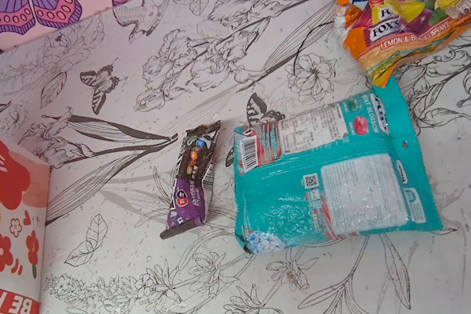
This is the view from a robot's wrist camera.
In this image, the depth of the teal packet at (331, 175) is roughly 30.0 cm.
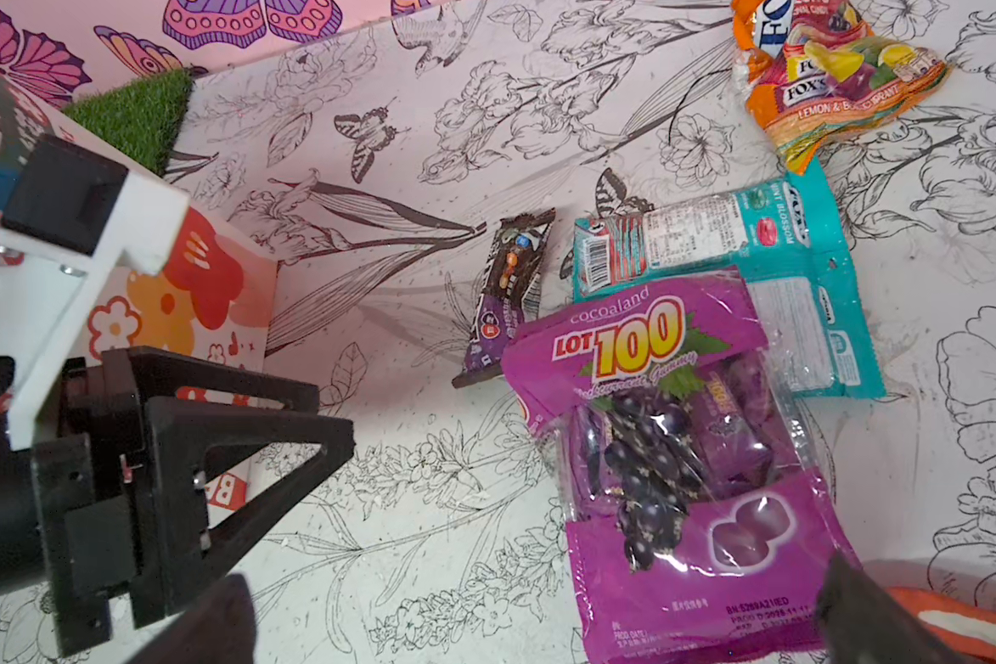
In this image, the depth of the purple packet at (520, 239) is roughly 38.4 cm.
